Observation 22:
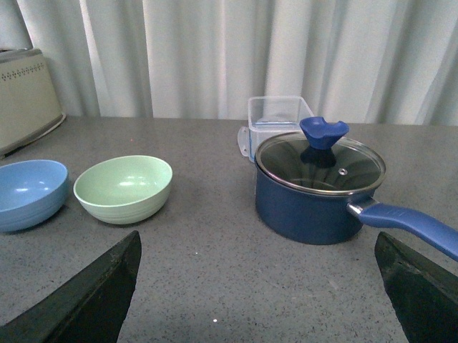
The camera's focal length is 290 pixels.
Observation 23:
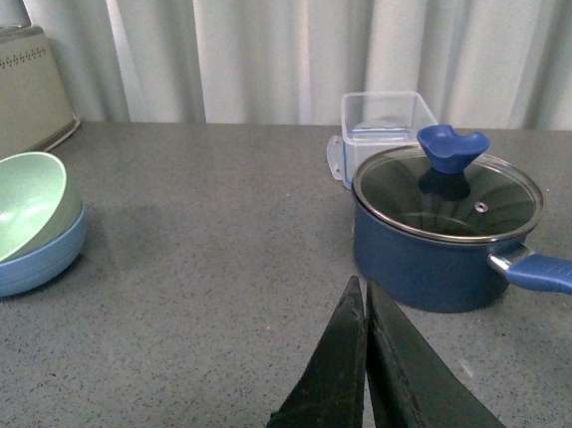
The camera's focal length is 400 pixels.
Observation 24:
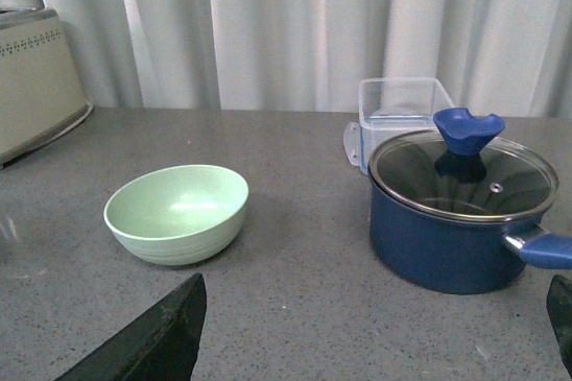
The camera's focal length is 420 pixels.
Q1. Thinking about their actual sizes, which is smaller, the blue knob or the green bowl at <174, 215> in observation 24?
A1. blue knob

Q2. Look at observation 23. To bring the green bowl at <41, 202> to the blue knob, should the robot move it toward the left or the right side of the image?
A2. right

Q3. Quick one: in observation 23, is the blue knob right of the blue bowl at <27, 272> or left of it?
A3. right

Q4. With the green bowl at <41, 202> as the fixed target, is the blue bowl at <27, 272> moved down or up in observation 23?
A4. up

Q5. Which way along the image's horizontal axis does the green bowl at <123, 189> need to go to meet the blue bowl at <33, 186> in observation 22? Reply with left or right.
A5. left

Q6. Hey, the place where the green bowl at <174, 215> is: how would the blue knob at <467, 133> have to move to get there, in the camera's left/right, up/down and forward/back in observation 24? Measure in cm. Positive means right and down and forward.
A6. [-28.9, 7.5, 10.4]

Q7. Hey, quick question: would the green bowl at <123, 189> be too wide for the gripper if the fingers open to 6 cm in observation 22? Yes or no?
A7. yes

